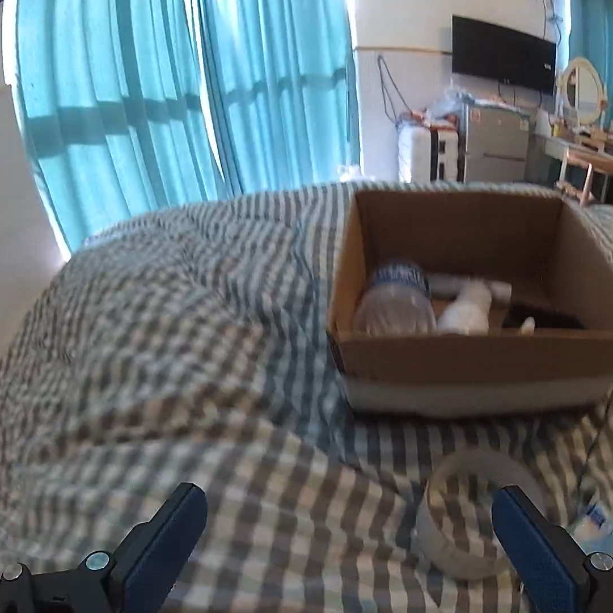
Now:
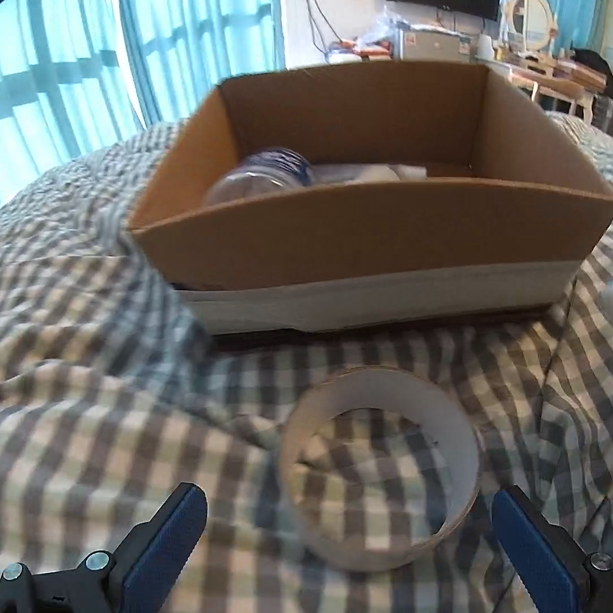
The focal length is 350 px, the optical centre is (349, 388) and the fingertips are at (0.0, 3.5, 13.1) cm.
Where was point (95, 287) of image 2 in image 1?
[247, 351]
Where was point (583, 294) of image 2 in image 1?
out of view
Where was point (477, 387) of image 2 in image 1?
[540, 463]
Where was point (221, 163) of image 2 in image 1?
[361, 270]
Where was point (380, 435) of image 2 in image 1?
[474, 492]
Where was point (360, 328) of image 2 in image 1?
[464, 417]
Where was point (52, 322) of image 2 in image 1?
[222, 377]
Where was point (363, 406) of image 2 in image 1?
[466, 473]
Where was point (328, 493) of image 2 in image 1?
[443, 529]
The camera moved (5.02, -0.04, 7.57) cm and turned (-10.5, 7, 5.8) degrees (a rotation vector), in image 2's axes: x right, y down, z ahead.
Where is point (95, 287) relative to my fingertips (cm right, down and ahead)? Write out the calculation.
Same point in image 1: (247, 351)
Lens distortion: too large to triangulate
Depth by eye ≈ 18.7 cm
Right of the camera ≈ -17.5 cm
Down from the camera ≈ -7.0 cm
From the fingertips = (right, down, depth) - fingertips = (-17.5, -7.0, 18.7) - (0.0, 3.5, 13.1) = (-17.5, -10.5, 5.6) cm
Would closing now pinch that exact spot? no
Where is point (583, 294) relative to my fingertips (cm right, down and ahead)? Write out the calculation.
Same point in image 1: out of view, so can't triangulate
Depth by eye ≈ 18.4 cm
Right of the camera ≈ 15.2 cm
Down from the camera ≈ -6.1 cm
From the fingertips = (right, down, depth) - fingertips = (15.2, -6.1, 18.4) - (0.0, 3.5, 13.1) = (15.2, -9.6, 5.3) cm
Would closing now pinch that exact spot? no
